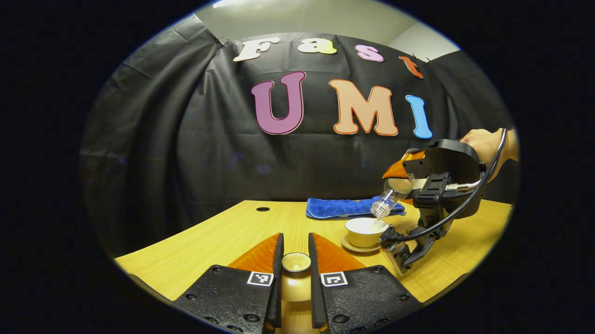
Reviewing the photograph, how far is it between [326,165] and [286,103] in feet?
1.147

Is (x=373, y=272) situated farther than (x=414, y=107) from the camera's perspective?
No

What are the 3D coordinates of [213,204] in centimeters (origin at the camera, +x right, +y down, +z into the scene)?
(-39.0, 18.3, 60.2)

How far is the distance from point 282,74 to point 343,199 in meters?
0.758

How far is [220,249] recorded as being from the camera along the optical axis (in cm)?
22.7

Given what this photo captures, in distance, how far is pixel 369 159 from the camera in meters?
0.612

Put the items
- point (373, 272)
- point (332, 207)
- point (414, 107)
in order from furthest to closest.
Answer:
point (414, 107)
point (332, 207)
point (373, 272)

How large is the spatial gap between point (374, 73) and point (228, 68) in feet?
2.678

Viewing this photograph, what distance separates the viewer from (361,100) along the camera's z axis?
1.835ft

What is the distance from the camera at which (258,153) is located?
2.174ft

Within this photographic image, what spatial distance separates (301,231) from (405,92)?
2.970ft

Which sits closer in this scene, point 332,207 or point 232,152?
point 332,207

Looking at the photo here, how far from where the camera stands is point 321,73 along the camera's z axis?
0.576m

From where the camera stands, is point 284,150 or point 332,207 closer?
point 332,207

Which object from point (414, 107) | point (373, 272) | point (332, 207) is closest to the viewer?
point (373, 272)

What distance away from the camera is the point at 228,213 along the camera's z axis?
0.470m

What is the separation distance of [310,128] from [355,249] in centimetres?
54.0

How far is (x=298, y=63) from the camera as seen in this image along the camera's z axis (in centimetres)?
58.4

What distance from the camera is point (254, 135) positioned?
25.68 inches

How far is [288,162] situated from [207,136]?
0.406 meters

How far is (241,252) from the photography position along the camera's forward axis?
0.228 meters

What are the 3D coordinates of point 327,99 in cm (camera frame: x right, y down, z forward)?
(13.4, -35.9, 58.3)

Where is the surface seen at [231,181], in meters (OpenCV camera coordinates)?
(-0.311, 0.063, 0.655)
